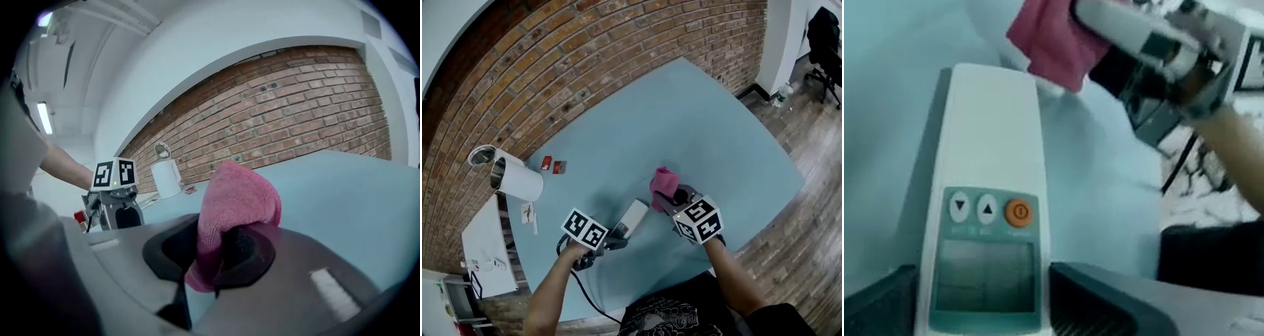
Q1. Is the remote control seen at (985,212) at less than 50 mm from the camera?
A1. No.

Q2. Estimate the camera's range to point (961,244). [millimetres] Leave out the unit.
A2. 84

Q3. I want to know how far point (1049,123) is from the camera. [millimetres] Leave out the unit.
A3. 192

